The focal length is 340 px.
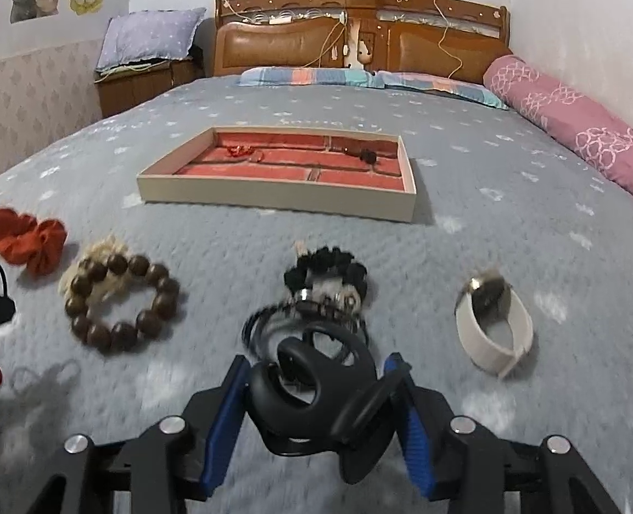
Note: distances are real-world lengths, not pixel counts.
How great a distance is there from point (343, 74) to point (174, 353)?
154.0cm

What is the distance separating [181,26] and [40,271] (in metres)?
1.967

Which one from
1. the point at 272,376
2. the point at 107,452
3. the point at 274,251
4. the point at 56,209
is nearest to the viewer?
the point at 107,452

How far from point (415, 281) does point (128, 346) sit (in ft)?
0.744

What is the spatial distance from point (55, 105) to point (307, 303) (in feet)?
6.689

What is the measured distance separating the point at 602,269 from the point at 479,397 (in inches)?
10.51

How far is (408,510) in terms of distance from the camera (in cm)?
12.2

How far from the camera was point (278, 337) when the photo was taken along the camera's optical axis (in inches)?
8.63

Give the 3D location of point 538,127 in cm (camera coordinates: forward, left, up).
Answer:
(106.5, -87.9, 52.6)

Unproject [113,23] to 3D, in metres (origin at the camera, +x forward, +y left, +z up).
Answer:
(1.536, 1.337, 1.573)

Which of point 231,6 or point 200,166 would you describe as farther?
point 231,6

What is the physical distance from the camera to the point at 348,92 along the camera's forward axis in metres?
1.225

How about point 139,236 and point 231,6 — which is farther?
point 231,6

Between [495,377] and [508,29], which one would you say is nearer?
[495,377]

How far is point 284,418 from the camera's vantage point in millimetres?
86

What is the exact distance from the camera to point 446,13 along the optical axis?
1522 millimetres

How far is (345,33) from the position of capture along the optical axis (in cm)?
162.1

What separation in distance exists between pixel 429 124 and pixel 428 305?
706 mm

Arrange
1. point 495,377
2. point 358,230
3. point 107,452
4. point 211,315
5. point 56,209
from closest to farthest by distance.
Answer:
point 107,452, point 495,377, point 211,315, point 358,230, point 56,209

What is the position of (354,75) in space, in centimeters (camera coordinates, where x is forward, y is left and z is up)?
(141.4, -17.6, 85.0)

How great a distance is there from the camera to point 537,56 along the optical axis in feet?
4.077

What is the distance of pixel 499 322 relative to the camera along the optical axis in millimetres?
231

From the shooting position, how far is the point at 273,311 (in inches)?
8.80
